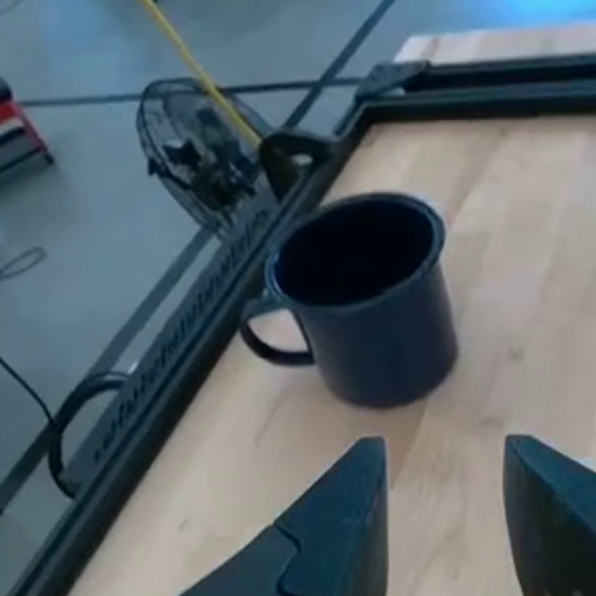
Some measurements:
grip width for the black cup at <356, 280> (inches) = 4.5
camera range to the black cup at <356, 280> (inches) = 16.6
